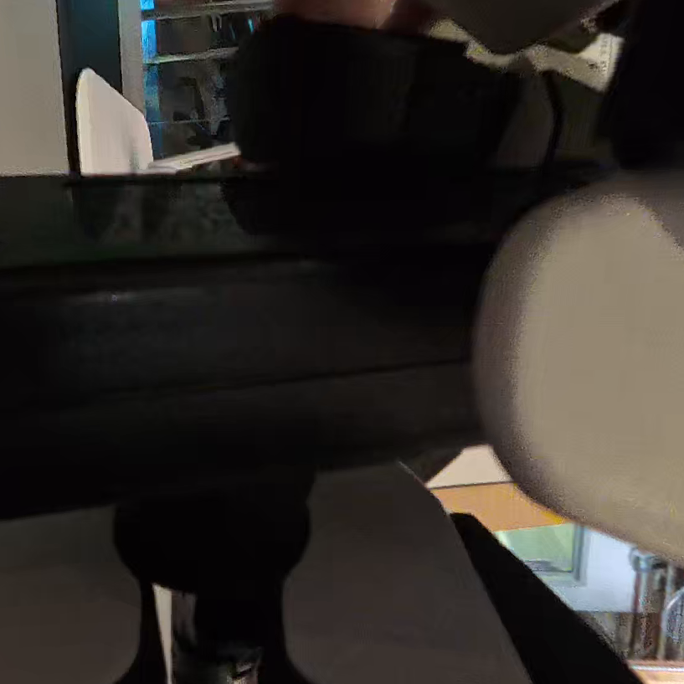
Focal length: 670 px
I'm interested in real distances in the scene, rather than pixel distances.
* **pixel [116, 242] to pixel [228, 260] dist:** 1.1 cm.
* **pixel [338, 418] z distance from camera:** 7.3 cm.
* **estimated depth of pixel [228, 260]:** 6.3 cm.
